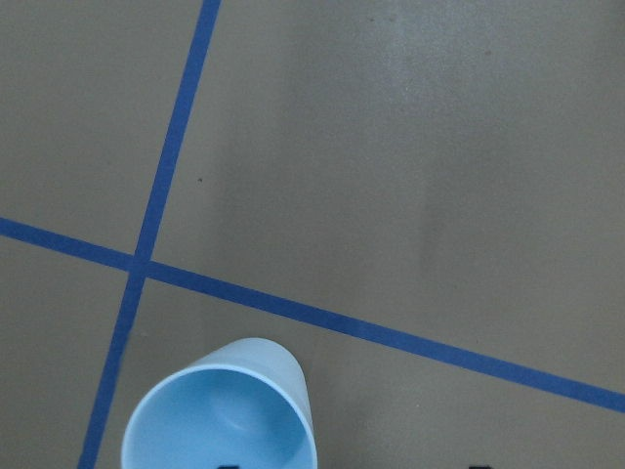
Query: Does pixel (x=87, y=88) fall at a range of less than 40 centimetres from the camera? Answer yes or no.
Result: Yes
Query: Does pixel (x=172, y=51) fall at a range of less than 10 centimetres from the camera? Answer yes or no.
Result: No
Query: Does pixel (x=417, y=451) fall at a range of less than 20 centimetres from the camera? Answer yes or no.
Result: No
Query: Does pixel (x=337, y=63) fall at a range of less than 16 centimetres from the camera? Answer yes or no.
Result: No
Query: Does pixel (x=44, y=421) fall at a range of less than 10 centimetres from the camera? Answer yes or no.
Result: No
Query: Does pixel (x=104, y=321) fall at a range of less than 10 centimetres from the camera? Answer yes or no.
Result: No
